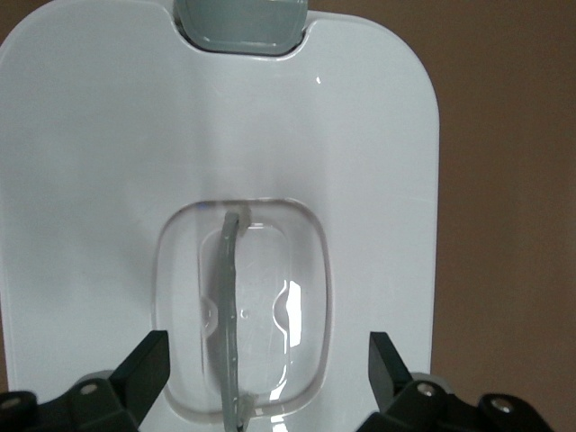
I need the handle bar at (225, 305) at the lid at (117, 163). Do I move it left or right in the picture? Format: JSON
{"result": "left"}
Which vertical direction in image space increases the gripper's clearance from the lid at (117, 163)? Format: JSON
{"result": "down"}
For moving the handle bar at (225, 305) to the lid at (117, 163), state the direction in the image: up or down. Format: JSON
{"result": "up"}
